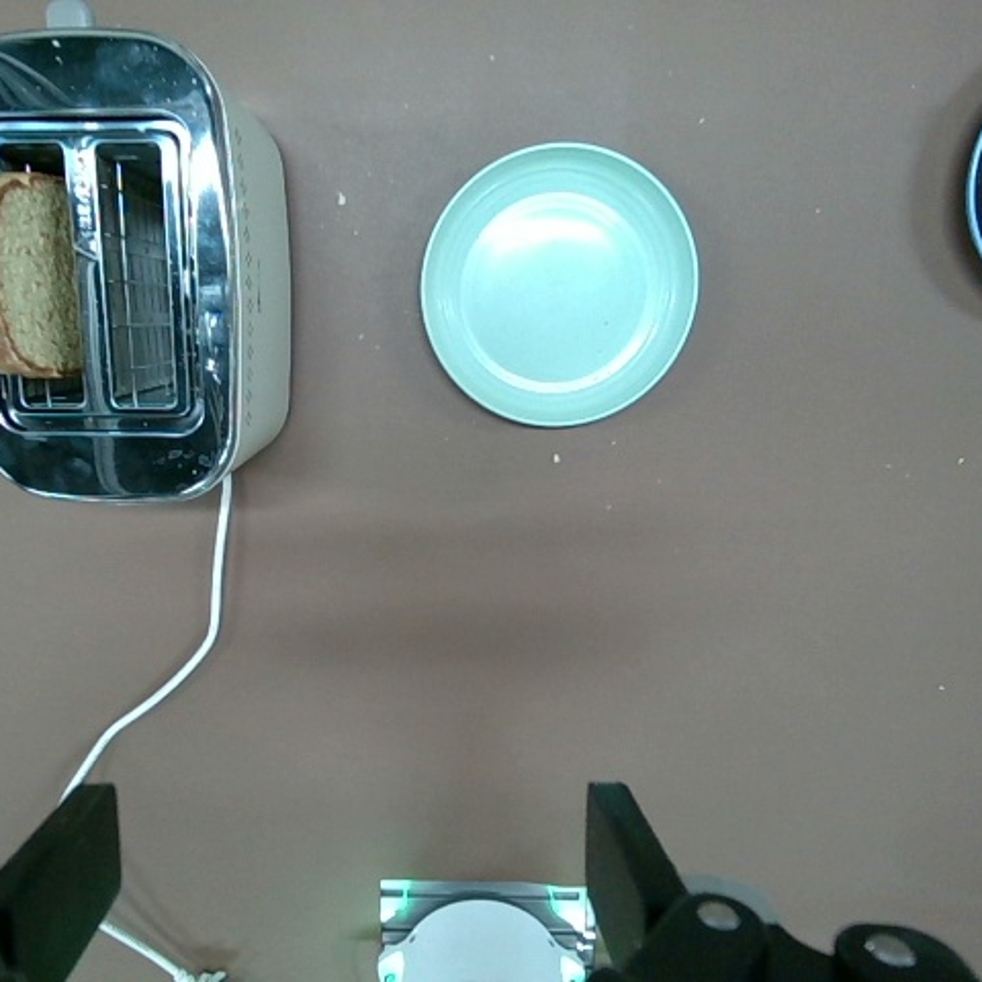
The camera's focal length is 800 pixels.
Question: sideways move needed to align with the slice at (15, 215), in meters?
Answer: 0.188 m to the left or so.

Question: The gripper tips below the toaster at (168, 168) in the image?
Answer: Yes.

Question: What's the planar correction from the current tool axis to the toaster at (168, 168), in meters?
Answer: Shift 0.114 m to the left and 0.212 m up.

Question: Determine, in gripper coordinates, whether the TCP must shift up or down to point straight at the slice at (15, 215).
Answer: To aim directly at the slice at (15, 215), the end effector must shift, in its own frame, up.

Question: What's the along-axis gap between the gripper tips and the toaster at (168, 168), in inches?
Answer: Roughly 10.5 in.

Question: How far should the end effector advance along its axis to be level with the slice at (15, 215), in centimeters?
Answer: Close to 25.1 cm.

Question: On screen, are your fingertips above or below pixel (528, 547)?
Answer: The fingertips appear below pixel (528, 547) in the photo.

